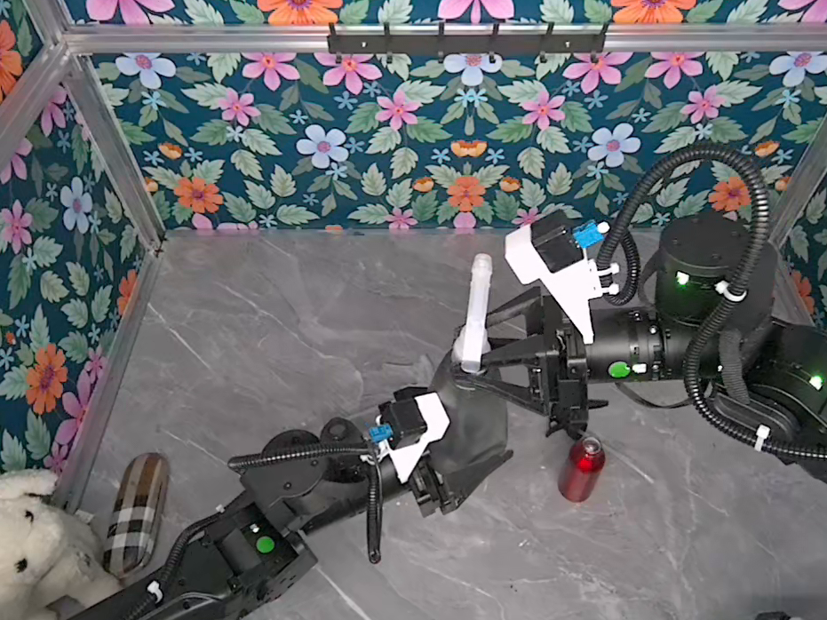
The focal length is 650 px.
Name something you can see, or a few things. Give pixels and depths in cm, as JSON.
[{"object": "plaid cylinder pouch", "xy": [136, 510], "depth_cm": 86.7}, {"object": "red can", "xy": [578, 477], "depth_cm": 87.3}]
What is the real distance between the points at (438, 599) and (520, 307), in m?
0.496
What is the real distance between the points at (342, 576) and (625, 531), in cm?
38.3
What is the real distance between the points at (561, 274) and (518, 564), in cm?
54.9
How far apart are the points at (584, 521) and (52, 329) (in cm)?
81.8
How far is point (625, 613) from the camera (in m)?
0.816
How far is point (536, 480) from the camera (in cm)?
92.5
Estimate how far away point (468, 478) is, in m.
0.578
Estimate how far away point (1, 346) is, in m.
0.858
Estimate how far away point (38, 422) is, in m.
0.936
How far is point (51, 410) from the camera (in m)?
0.963
